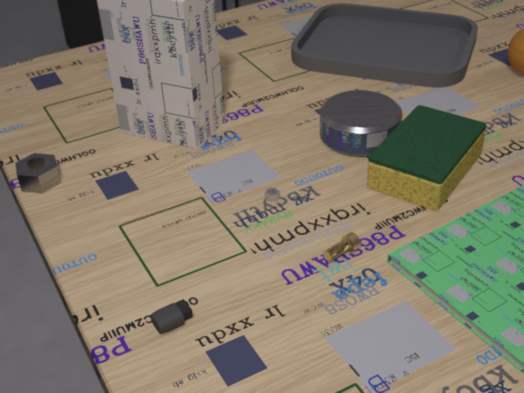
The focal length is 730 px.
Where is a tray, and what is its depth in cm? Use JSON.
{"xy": [386, 44], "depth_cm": 94.2}
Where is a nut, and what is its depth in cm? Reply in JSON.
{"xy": [38, 173], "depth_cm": 70.4}
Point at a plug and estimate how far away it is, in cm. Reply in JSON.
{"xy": [171, 316], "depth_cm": 55.5}
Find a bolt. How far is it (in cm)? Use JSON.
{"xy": [343, 246], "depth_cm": 61.6}
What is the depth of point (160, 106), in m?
0.75
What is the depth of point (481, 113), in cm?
80.2
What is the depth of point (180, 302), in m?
0.57
